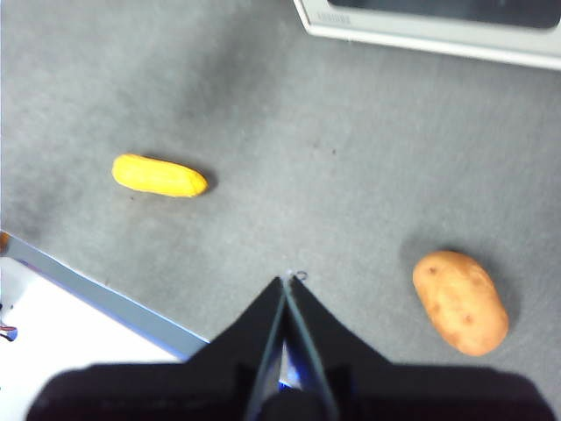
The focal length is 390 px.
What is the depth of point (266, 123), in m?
0.499
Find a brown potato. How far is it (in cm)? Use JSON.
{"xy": [457, 291], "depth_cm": 33.1}
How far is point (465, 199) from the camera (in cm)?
40.2
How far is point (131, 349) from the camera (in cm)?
47.5
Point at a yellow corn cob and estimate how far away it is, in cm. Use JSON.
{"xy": [138, 173], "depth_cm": 48.4}
